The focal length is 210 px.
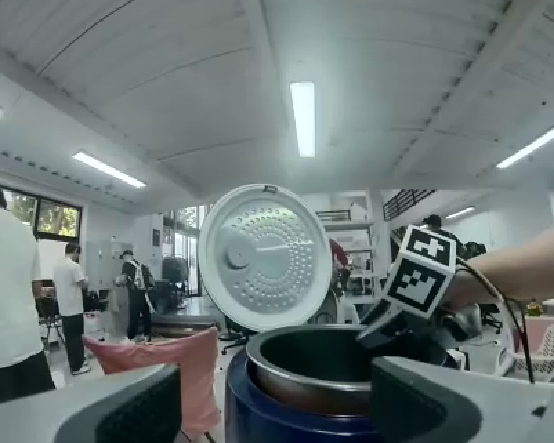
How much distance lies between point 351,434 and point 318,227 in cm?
37.0

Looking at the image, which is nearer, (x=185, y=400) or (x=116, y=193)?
(x=185, y=400)

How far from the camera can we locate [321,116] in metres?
2.426

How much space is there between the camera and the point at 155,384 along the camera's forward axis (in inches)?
1.98

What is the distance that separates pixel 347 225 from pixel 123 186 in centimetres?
426.2

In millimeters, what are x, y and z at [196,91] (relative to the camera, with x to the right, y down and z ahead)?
(-788, -1335, 1936)

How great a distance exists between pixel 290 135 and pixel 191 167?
5.677 feet

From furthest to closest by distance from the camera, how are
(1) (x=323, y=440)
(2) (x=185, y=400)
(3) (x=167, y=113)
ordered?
(3) (x=167, y=113) → (2) (x=185, y=400) → (1) (x=323, y=440)

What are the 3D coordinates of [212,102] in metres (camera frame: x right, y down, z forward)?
(-0.682, -1.295, 2.118)

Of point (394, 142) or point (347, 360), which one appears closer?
point (347, 360)

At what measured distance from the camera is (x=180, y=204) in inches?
172.03

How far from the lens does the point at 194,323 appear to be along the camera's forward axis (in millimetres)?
3511

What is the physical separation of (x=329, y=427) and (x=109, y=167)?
3280mm

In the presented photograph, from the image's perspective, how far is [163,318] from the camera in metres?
3.647

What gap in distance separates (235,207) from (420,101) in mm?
2751

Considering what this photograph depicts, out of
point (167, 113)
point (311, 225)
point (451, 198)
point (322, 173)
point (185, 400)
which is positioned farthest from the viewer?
point (451, 198)

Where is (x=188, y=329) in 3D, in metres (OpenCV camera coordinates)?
(-1.674, 1.953, 3.341)

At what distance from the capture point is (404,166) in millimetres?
3325

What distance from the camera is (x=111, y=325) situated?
2.909m

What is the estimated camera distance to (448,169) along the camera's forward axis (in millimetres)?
3389

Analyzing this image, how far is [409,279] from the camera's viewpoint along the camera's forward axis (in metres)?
0.203

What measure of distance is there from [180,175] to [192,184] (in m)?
0.413

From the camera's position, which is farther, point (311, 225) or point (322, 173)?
point (322, 173)
